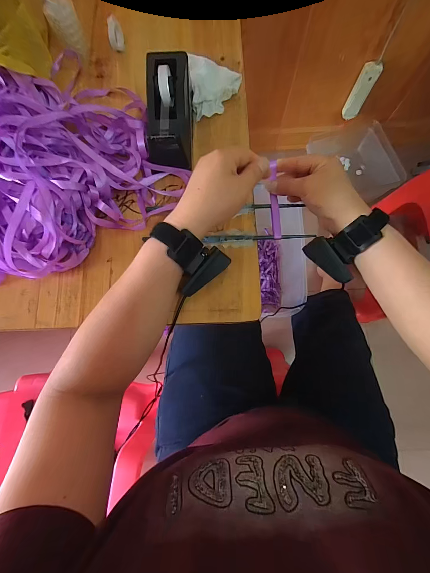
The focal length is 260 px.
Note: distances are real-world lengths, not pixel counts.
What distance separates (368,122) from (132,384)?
4.381ft

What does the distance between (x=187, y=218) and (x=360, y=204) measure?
21.0 centimetres

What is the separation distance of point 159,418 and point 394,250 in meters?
0.444

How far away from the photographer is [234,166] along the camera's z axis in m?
0.291

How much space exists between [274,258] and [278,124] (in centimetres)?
57.7

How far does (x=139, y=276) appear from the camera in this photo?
10.87 inches

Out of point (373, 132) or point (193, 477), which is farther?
point (373, 132)

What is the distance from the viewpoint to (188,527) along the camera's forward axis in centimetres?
19.7

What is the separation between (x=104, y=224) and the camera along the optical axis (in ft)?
1.180

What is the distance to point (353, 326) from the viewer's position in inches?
25.89

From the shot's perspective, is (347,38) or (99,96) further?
(347,38)

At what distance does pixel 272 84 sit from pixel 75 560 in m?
1.213

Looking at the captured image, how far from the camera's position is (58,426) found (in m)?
0.246

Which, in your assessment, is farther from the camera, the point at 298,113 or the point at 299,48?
the point at 298,113

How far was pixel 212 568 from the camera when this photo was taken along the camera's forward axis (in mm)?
171

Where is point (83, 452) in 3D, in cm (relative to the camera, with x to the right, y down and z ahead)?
(-12.3, 15.4, 24.1)

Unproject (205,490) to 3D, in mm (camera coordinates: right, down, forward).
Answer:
(-8, 176, 224)

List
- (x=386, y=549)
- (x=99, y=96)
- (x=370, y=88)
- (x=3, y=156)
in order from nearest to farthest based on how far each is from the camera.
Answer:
(x=386, y=549) → (x=3, y=156) → (x=99, y=96) → (x=370, y=88)

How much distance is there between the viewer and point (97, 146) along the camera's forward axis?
390 mm

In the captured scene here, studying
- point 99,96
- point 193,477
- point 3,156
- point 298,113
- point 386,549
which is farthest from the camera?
point 298,113

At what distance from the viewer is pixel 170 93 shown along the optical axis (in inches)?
13.79

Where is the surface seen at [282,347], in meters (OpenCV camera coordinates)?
(0.287, 0.263, 1.109)

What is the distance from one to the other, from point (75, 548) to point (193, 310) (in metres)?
0.232
